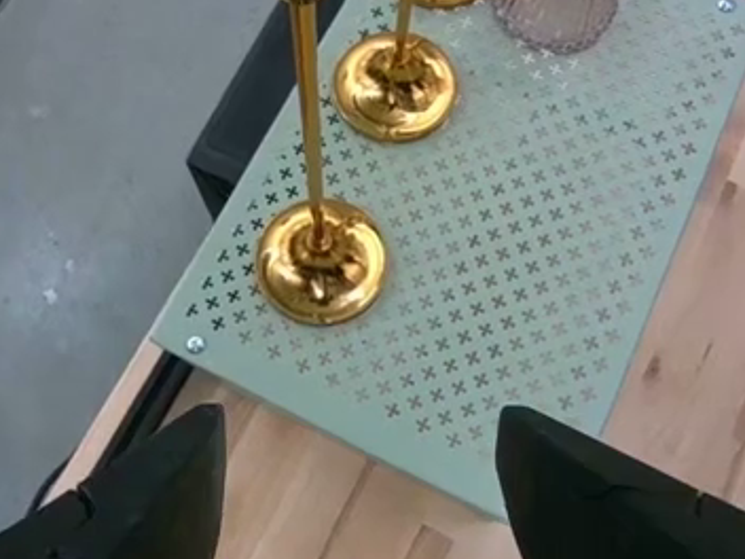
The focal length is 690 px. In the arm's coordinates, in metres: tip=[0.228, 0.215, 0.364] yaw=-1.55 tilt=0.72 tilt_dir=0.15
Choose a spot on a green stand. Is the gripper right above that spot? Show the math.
Green stand: at (549, 223)
Where the gripper would land: (382, 539)
Gap right in the image ≈ 0.092 m
Gap up in the image ≈ 0.147 m
Image right, in the arm's axes = (cos(yaw), sin(yaw)) = (cos(-1.55), sin(-1.55)) = (0.021, -1.000)
Image up, in the arm's axes = (-sin(yaw), cos(yaw)) = (1.000, 0.021)
Move = gap right * image right + gap up * image up = 0.092 * (0.021, -1.000) + 0.147 * (1.000, 0.021) = (0.149, -0.089) m
Goal = tip + move = (0.228, 0.215) + (0.149, -0.089) = (0.377, 0.126) m
Distance to move = sqrt(0.149^2 + (-0.089)^2) = 0.174 m
Lined up (within 0.02 m)? 0.174 >= 0.02, so no
